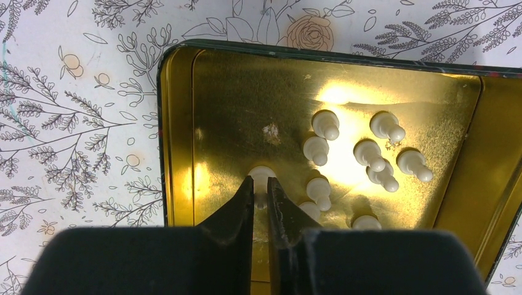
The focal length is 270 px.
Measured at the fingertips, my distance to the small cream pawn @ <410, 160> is 9.2 centimeters.
